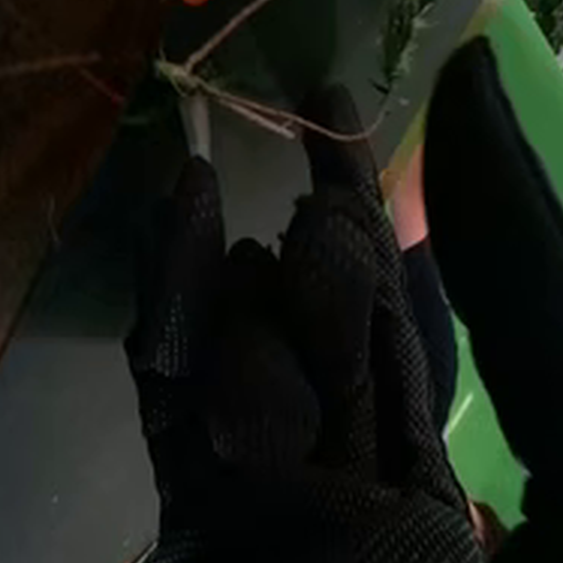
Depth of pixel <552, 133> from the viewer? Answer in millimeters.

1136

Estimate the distance from the camera to pixel <407, 130>. Answer in millimeters.

348

Where along the depth axis is pixel <537, 100>, counting from the camera? Answer in millimeters.

1155

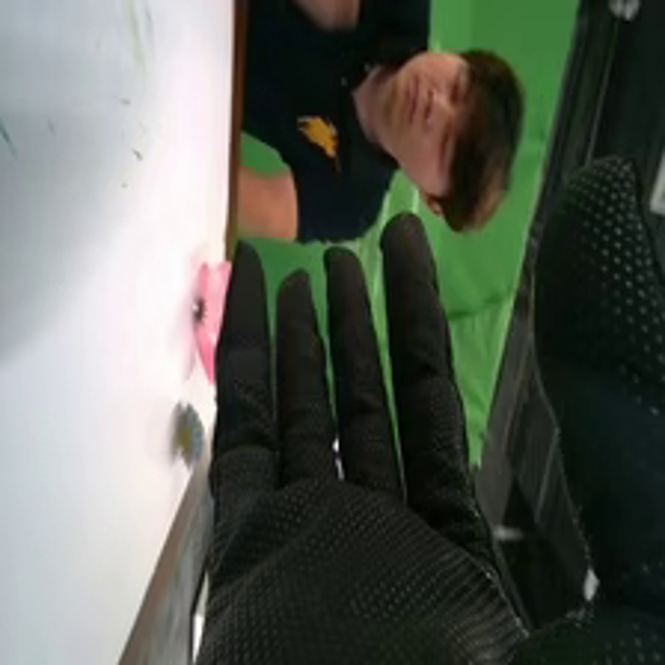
Depth of pixel <529, 167> from the viewer? Answer in millimeters.

1401

Estimate the distance from the camera to pixel <194, 141>. Answer in millimeters.

306

Where along the depth axis is pixel <1, 354>, counting from the camera? Answer in millimeters.

133

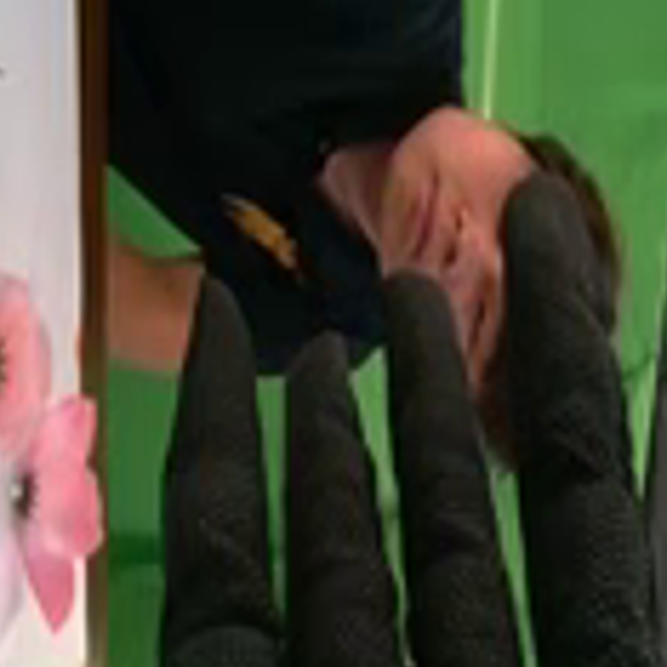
Depth of the pink flowers at <54, 510> from the viewer? Answer in millimeters.

360

Estimate the distance from the camera to pixel <8, 538>. Answer in millimeters.

358

Where along the depth axis is pixel <76, 498>, counting from the camera? Answer in millimeters.

363

